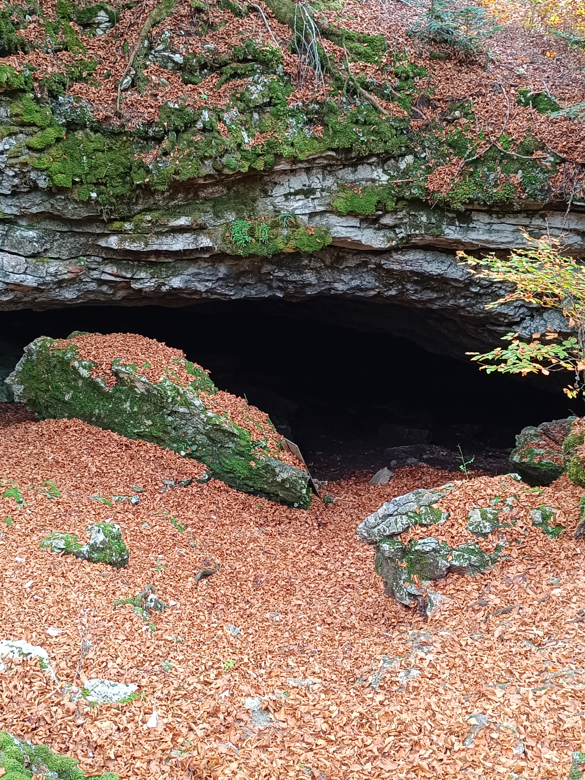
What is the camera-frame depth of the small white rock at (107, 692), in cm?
478.9
